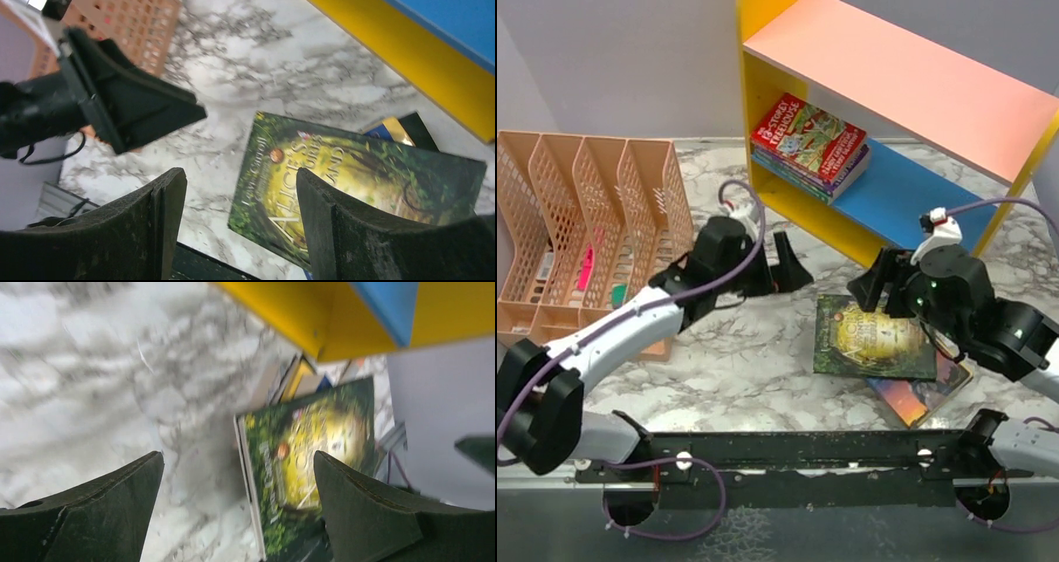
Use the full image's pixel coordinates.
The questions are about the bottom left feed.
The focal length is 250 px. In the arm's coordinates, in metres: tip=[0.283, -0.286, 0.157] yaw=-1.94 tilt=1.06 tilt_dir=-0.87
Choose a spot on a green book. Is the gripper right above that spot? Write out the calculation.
Green book: at (304, 457)
Spot straight below the gripper: (151, 443)
Error right in the picture ~ 0.125 m
Error up in the picture ~ -0.016 m
Picture right, in the arm's axes = (cos(yaw), sin(yaw)) = (cos(-1.94), sin(-1.94)) = (-0.361, -0.933)
Picture up, in the arm's axes = (-sin(yaw), cos(yaw)) = (0.933, -0.361)
Move = error right * picture right + error up * picture up = 0.125 * (-0.361, -0.933) + (-0.016) * (0.933, -0.361) = (-0.060, -0.111) m
Goal = tip + move = (0.283, -0.286) + (-0.060, -0.111) = (0.223, -0.397) m
Length of the move = sqrt((-0.060)**2 + (-0.111)**2) = 0.126 m
Lined up (within 0.02 m)? 0.126 >= 0.02, so no
